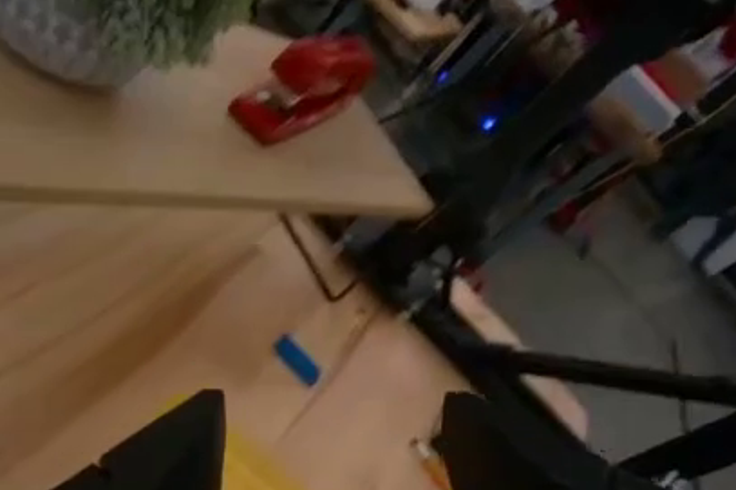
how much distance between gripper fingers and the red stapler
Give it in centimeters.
Roughly 35.0 cm
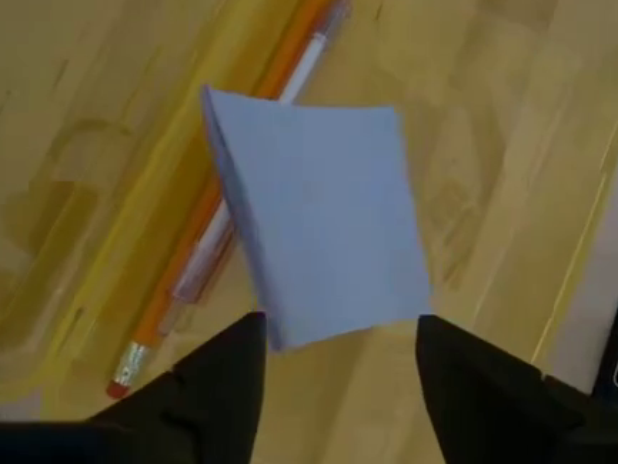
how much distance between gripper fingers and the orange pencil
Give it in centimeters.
Roughly 12.5 cm
